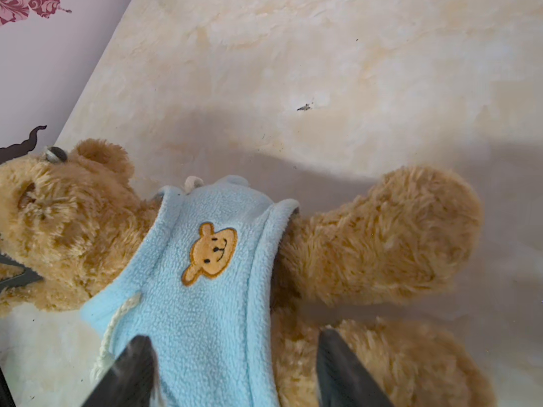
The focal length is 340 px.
Depth-wise, along the approach, the cream drawstring @ (x=125, y=308) lies in front of the fingers by sixty-seven millimetres.
Depth-wise, along the approach, the light-blue shirt @ (x=198, y=271) lies in front of the fingers by seventy-six millimetres.
Seen from the wrist camera, the light-blue shirt @ (x=198, y=271) is offset from the fingertips by seventeen millimetres to the left.
In this image, the cream drawstring @ (x=125, y=308) sits on the gripper's left.
